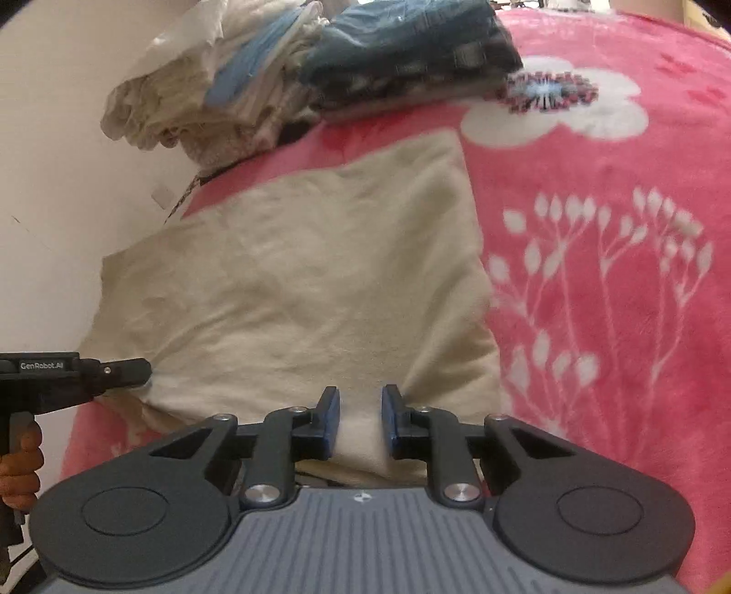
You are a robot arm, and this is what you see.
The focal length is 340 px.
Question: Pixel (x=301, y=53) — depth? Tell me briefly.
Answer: About 37.6 cm.

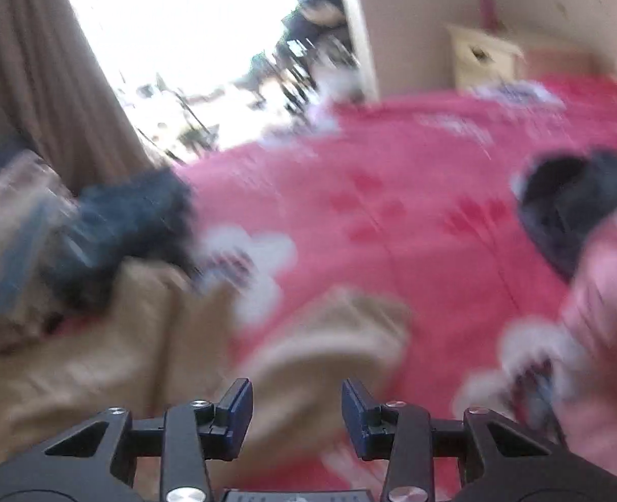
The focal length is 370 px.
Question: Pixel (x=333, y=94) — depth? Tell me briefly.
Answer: About 187.8 cm.

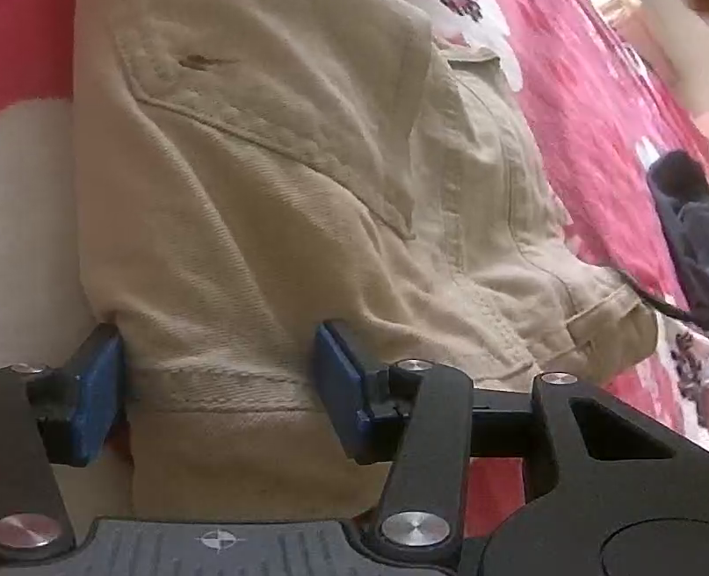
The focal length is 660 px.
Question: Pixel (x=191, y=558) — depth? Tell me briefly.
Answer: About 6.2 cm.

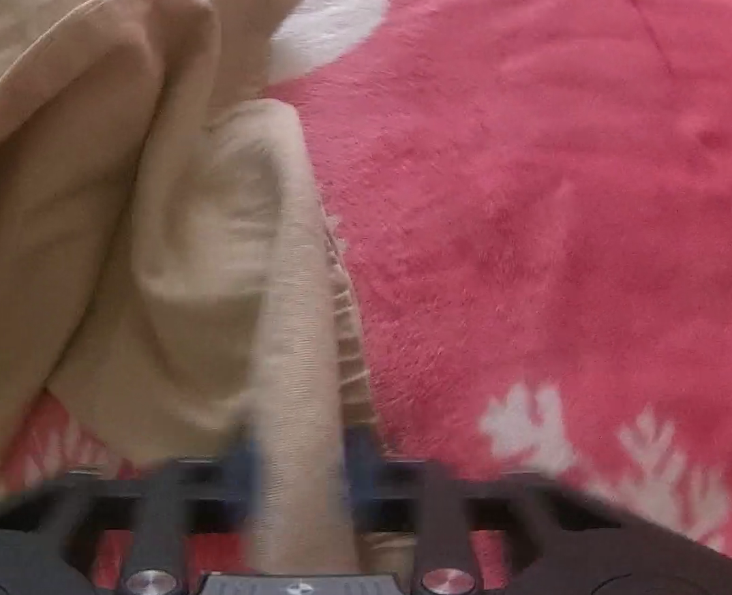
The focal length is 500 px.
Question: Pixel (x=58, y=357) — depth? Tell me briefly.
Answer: About 18.7 cm.

